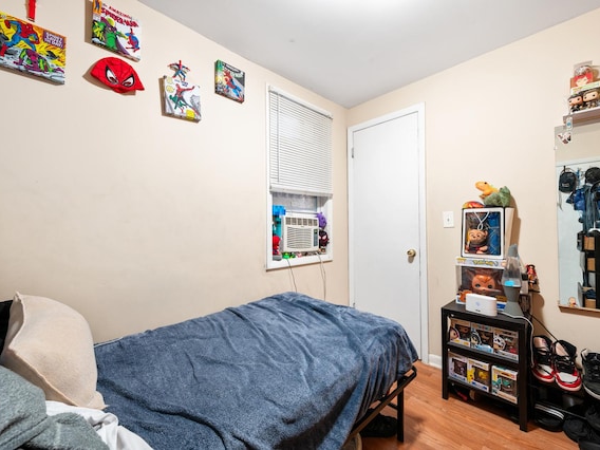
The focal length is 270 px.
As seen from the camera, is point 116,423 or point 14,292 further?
point 14,292

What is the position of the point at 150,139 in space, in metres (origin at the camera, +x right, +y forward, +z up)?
(-0.95, 1.70, 0.54)

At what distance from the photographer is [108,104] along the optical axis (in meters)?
1.54

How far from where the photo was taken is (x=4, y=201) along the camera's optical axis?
1260 millimetres

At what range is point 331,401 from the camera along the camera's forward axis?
1063 millimetres

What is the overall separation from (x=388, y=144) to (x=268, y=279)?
71.5 inches

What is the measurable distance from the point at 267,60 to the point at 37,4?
1421 mm

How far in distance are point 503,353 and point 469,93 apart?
2023 millimetres

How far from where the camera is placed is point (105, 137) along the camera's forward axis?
1530 millimetres

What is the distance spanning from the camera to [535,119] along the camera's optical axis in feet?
6.38

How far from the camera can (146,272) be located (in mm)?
1678

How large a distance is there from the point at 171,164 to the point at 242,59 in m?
1.11

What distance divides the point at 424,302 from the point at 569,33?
7.32ft

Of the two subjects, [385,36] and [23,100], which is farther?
[385,36]

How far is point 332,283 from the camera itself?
294 centimetres

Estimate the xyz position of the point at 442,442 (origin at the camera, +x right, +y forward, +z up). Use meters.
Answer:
(0.84, 1.58, -1.29)

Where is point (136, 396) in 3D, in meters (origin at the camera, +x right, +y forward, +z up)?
(-0.60, 0.97, -0.63)

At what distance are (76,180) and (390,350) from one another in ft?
6.29

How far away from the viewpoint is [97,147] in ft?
4.93

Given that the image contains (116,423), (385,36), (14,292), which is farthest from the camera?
(385,36)

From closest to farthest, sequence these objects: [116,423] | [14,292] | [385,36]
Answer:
[116,423] → [14,292] → [385,36]

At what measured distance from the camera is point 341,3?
65.0 inches

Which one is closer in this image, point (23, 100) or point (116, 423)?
point (116, 423)
